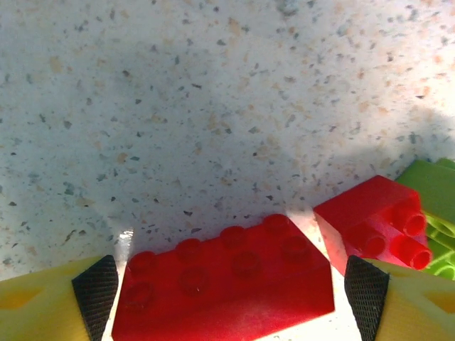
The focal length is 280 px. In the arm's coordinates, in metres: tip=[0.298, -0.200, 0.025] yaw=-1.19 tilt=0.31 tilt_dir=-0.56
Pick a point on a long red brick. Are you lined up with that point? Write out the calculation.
Long red brick: at (227, 273)
Spot straight below the gripper: (231, 271)
Error right in the picture ≈ -0.003 m
Error up in the picture ≈ 0.004 m
Picture right, in the arm's axes = (cos(yaw), sin(yaw)) = (cos(-1.19), sin(-1.19)) = (0.372, -0.928)
Picture up, in the arm's axes = (-sin(yaw), cos(yaw)) = (0.928, 0.372)
Move = error right × picture right + error up × picture up = -0.003 × (0.372, -0.928) + 0.004 × (0.928, 0.372) = (0.003, 0.004) m
New position = tip + move = (0.298, -0.200) + (0.003, 0.004) = (0.301, -0.196) m
Length of the move = √(0.003² + 0.004²) = 0.005 m
Lined up (within 0.02 m)? 0.005 < 0.02, so yes
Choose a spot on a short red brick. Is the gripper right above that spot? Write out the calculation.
Short red brick: at (377, 220)
Spot straight below the gripper: (231, 271)
Error right in the picture ≈ 0.051 m
Error up in the picture ≈ 0.015 m
Picture right, in the arm's axes = (cos(yaw), sin(yaw)) = (cos(-1.19), sin(-1.19)) = (0.372, -0.928)
Picture up, in the arm's axes = (-sin(yaw), cos(yaw)) = (0.928, 0.372)
Move = error right × picture right + error up × picture up = 0.051 × (0.372, -0.928) + 0.015 × (0.928, 0.372) = (0.033, -0.042) m
New position = tip + move = (0.298, -0.200) + (0.033, -0.042) = (0.331, -0.242) m
Length of the move = √(0.033² + (-0.042)²) = 0.053 m
Lined up (within 0.02 m)? 0.053 ≥ 0.02, so no
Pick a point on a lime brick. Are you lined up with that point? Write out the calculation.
Lime brick: at (426, 192)
Spot straight below the gripper: (231, 271)
Error right in the picture ≈ 0.075 m
Error up in the picture ≈ 0.023 m
Picture right, in the arm's axes = (cos(yaw), sin(yaw)) = (cos(-1.19), sin(-1.19)) = (0.372, -0.928)
Picture up, in the arm's axes = (-sin(yaw), cos(yaw)) = (0.928, 0.372)
Move = error right × picture right + error up × picture up = 0.075 × (0.372, -0.928) + 0.023 × (0.928, 0.372) = (0.049, -0.061) m
New position = tip + move = (0.298, -0.200) + (0.049, -0.061) = (0.347, -0.261) m
Length of the move = √(0.049² + (-0.061)²) = 0.078 m
Lined up (within 0.02 m)? 0.078 ≥ 0.02, so no
